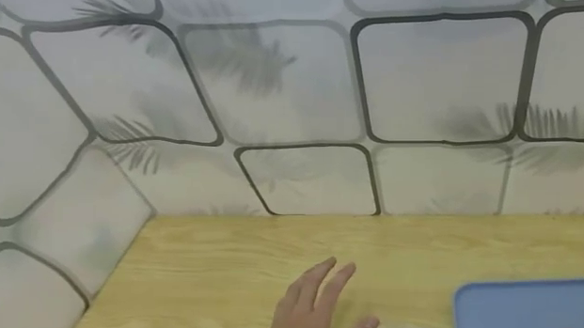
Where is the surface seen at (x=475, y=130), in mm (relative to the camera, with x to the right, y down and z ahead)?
(229, -47, 537)

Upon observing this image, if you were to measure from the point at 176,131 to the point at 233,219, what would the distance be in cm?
20.7

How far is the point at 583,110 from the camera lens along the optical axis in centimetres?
48.3

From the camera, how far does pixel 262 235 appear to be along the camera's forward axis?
2.483 ft

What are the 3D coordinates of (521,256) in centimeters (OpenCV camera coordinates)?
(32.2, 14.7, 58.8)

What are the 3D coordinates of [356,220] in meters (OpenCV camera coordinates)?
(0.104, 0.102, 0.729)

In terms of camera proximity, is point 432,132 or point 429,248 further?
point 429,248

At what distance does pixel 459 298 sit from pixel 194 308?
358 mm

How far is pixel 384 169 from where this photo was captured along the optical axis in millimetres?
632

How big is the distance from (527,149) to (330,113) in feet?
0.859

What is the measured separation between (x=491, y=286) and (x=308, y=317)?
257 millimetres

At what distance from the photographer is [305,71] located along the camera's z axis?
1.746 feet

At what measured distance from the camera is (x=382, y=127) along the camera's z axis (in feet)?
1.868

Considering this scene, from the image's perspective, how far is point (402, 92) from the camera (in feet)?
1.698

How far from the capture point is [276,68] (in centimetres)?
53.9

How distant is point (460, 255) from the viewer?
2.020 feet

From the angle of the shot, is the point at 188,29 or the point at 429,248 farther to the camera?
the point at 429,248

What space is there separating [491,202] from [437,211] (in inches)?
3.35

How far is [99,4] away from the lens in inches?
21.12

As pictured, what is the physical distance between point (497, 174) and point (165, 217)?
54.9 cm
